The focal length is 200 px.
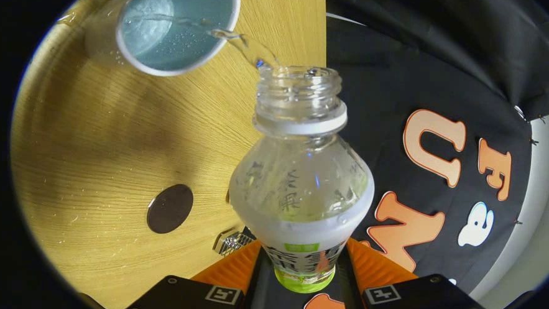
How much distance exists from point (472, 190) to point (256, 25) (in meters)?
0.983

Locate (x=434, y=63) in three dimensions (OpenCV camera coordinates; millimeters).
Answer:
(787, -542, 693)

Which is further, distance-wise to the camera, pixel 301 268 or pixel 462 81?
pixel 462 81

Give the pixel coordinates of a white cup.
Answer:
[177,10]

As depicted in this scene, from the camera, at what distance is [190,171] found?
327mm

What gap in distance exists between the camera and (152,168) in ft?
0.812

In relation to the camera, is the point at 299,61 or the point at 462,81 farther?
the point at 462,81

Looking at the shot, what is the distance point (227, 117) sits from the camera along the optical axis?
0.355m

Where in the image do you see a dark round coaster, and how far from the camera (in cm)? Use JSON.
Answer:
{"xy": [170, 208], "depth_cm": 30.7}

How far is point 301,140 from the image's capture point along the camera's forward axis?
0.071 metres

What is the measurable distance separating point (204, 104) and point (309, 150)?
0.260 meters

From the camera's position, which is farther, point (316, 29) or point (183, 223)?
point (316, 29)

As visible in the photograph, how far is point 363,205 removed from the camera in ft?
0.246

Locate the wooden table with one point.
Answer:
(89,133)

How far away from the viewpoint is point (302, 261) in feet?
0.298

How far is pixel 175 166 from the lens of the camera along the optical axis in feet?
0.950

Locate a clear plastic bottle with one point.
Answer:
(300, 171)

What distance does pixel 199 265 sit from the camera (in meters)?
0.479

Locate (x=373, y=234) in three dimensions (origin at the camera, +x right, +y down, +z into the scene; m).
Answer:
(0.313, 0.306, 0.563)

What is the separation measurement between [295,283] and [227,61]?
1.075 ft

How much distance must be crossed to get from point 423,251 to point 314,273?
71.7cm
